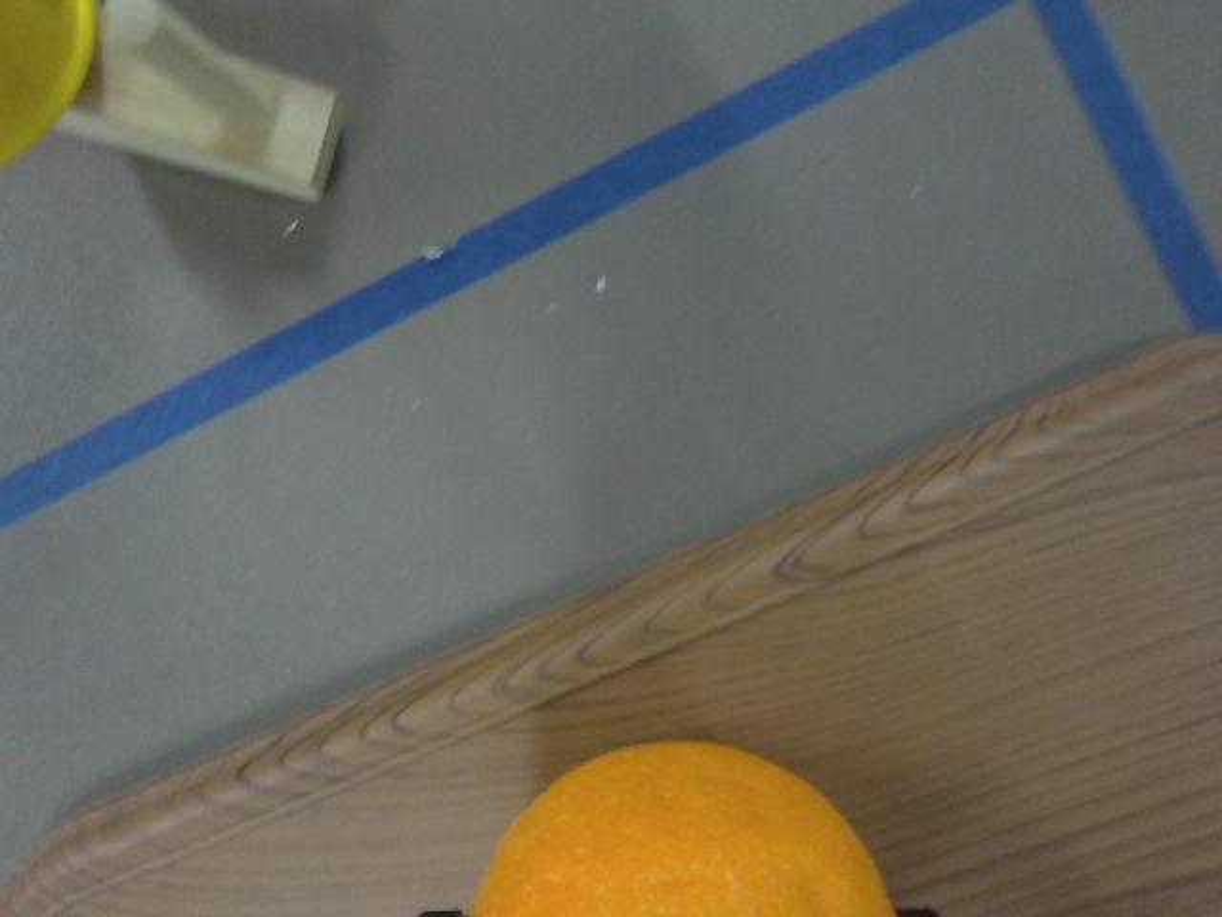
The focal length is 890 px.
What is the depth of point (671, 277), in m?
0.19
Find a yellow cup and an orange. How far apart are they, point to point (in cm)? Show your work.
Yellow cup: at (48, 37), depth ≈ 14.4 cm
Orange: at (669, 830), depth ≈ 13.7 cm
Difference in the image plane ≈ 16.2 cm
Depth difference = 14.4 - 13.7 = 0.7 cm
Straight-line distance = √(difference in the image plane² + depth difference²) = √(16.2² + 0.7²) = 16.2 cm
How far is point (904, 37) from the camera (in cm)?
18.2
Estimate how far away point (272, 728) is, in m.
0.19
